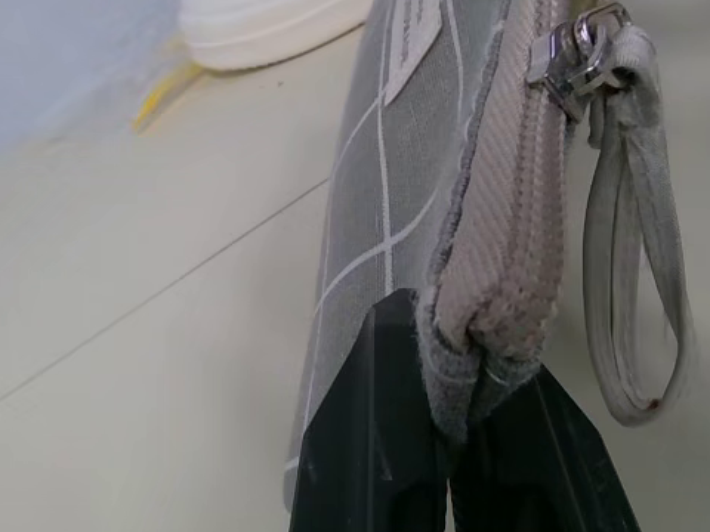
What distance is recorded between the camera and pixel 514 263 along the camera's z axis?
6.0 cm

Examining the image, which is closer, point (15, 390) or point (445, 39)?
point (445, 39)

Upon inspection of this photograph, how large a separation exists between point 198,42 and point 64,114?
19.9 centimetres

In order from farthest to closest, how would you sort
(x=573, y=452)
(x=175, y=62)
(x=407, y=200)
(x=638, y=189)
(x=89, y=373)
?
(x=175, y=62), (x=89, y=373), (x=407, y=200), (x=638, y=189), (x=573, y=452)

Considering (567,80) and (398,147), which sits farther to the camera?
(398,147)

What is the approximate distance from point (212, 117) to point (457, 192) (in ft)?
1.096

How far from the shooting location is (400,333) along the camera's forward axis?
7.3 centimetres

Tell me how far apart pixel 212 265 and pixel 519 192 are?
205 millimetres

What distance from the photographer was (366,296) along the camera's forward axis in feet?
0.395

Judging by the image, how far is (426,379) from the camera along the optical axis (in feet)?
0.215

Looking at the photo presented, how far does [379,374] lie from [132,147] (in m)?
0.376

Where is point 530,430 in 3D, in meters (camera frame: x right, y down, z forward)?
(0.019, 0.018, 0.063)

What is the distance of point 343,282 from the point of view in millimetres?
137

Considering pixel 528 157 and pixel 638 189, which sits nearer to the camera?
pixel 528 157

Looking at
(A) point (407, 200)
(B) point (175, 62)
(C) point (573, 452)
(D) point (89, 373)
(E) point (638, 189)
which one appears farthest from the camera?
(B) point (175, 62)

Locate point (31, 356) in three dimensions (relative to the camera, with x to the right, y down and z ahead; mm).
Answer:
(-142, 40, 262)

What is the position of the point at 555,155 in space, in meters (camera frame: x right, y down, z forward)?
(0.023, -0.013, 0.067)

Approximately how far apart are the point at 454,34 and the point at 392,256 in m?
0.050

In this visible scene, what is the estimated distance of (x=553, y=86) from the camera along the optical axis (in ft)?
0.228

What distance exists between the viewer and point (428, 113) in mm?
123

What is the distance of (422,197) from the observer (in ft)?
0.364

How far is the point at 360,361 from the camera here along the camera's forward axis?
0.070 meters
